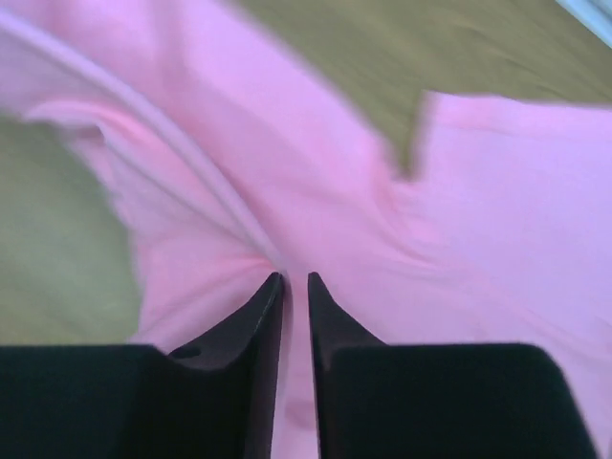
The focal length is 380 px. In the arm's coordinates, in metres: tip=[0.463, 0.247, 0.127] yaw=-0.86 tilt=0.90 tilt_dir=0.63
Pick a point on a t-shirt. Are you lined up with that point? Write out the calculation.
T-shirt: at (316, 220)
Where the gripper would land if lowered vertically: (286, 267)
Gap right in the image: about 0.018 m
Gap up in the image: about 0.029 m
Image right, in the arm's axes = (cos(yaw), sin(yaw)) = (cos(-0.86), sin(-0.86)) = (0.652, -0.758)
Image up, in the arm's axes = (-sin(yaw), cos(yaw)) = (0.758, 0.652)
Move = gap right * image right + gap up * image up = 0.018 * (0.652, -0.758) + 0.029 * (0.758, 0.652) = (0.034, 0.005) m
Goal = tip + move = (0.463, 0.247) + (0.034, 0.005) = (0.497, 0.252) m
Length of the move = sqrt(0.034^2 + 0.005^2) = 0.034 m
Lined up (within 0.02 m)? 0.034 >= 0.02, so no
